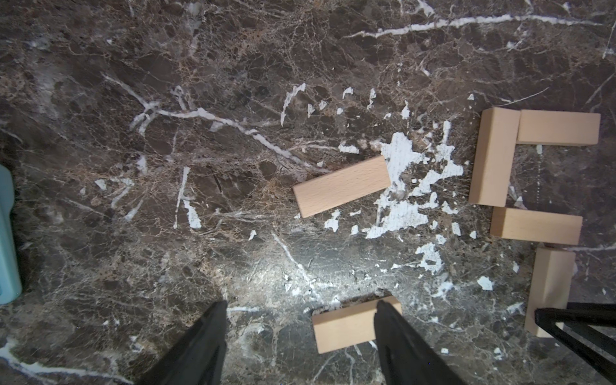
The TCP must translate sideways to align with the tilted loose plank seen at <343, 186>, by 0.04 meters to the right.
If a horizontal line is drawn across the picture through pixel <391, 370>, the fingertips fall above it.
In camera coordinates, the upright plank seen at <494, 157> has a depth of 0.21 meters.
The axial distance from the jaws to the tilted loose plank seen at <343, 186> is 0.12 meters.
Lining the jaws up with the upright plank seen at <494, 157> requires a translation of 0.19 meters to the right and 0.02 meters up.
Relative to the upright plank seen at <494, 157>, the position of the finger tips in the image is lower.
